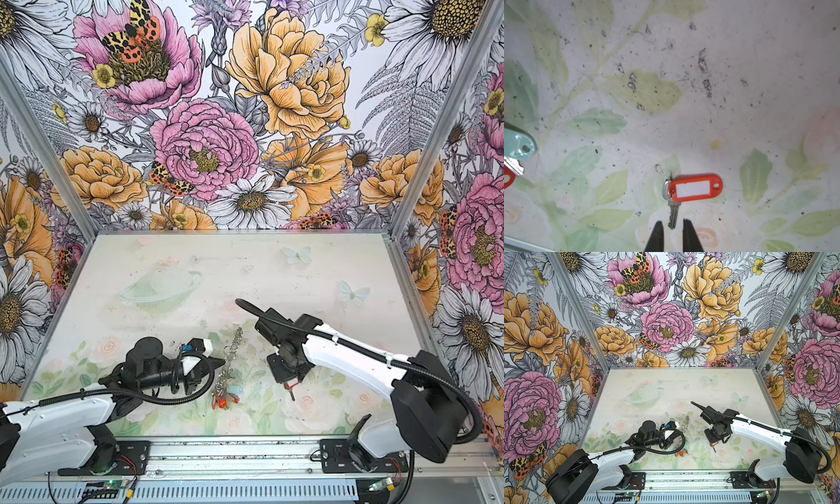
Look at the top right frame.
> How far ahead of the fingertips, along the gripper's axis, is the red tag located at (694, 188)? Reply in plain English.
Still 5.0 cm.
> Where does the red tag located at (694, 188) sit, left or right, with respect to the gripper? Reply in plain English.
The answer is right.
